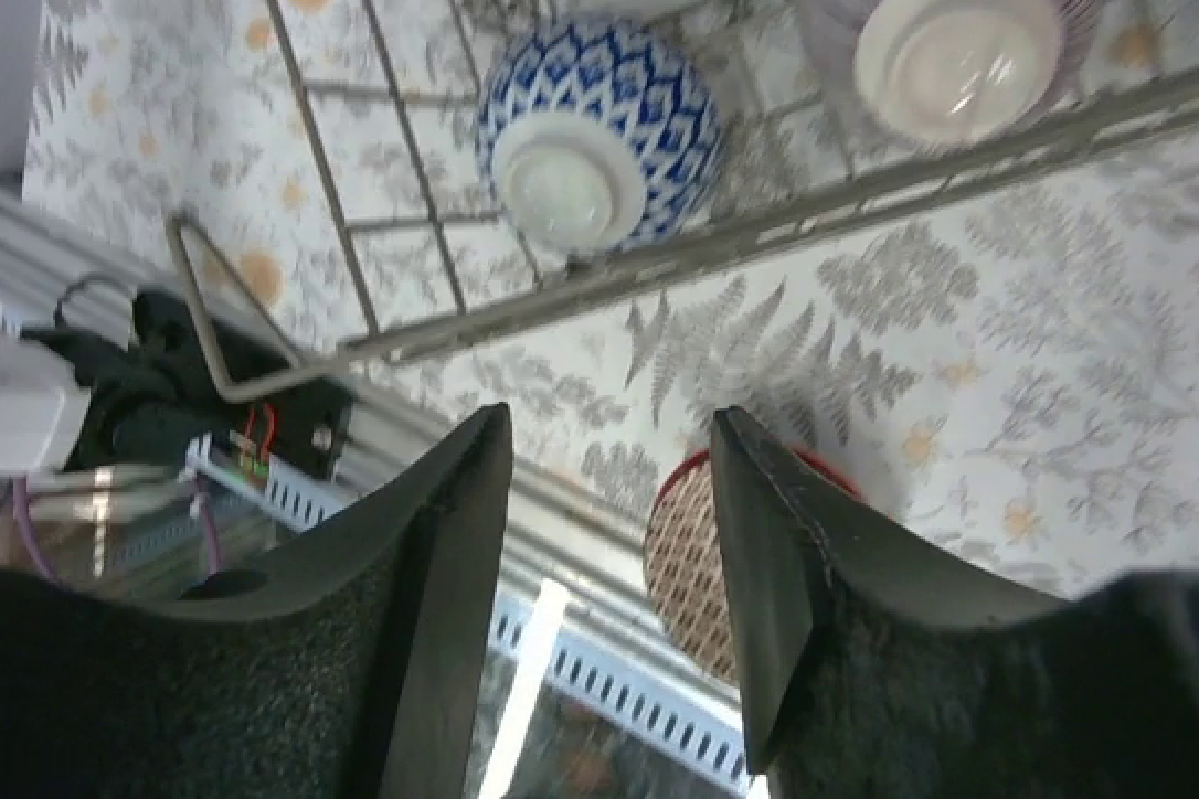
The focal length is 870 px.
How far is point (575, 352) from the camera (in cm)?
50.6
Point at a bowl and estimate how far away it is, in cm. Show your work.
Location: (597, 120)
Opposite edges: (478, 135), (720, 135)
Apparent size = 720 - 478 = 242 px
Physical size ~ 10.7 cm
Distance from the camera = focal length * physical size / apparent size = 870 * 10.7 / 242 = 38.5 cm
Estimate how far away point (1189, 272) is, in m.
0.380
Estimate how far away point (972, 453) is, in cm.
42.7
